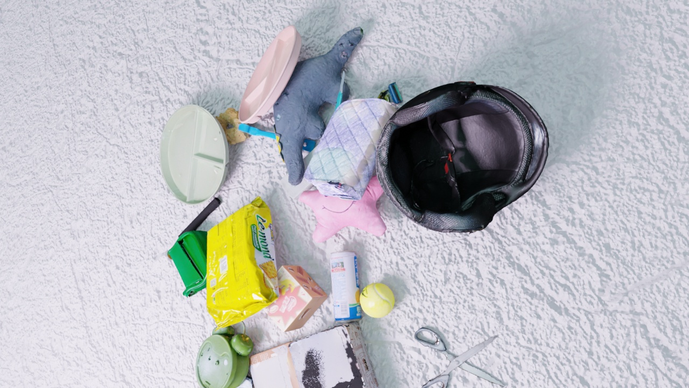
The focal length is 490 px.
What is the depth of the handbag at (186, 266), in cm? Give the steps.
Endpoints: (187, 231), (186, 296)
True span: about 14.6 cm
Apparent span = sqrt((187 - 186)^2 + (296 - 231)^2) = 65 px
Depth = focal length * true span / apparent span = 490 * 14.6 / 65 = 110.1 cm
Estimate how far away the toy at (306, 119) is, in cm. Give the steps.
Endpoints: (357, 27), (293, 185)
True span: about 35.6 cm
Apparent span = sqrt((357 - 293)^2 + (185 - 27)^2) = 170 px
Depth = focal length * true span / apparent span = 490 * 35.6 / 170 = 102.6 cm
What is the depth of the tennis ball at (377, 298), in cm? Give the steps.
Endpoints: (377, 282), (377, 318)
True span: about 6.7 cm
Apparent span = 318 - 282 = 36 px
Depth = focal length * true span / apparent span = 490 * 6.7 / 36 = 91.2 cm
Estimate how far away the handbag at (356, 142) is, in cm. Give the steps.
Endpoints: (367, 98), (332, 197)
True span: about 19.7 cm
Apparent span = sqrt((367 - 332)^2 + (197 - 98)^2) = 105 px
Depth = focal length * true span / apparent span = 490 * 19.7 / 105 = 91.9 cm
